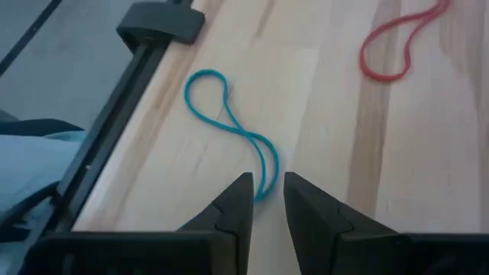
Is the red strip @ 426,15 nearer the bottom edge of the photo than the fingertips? no
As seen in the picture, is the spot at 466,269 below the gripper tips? yes
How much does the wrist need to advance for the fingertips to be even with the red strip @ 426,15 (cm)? about 7.2 centimetres
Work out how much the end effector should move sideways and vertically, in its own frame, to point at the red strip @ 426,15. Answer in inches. right 4.0 inches; up 2.9 inches
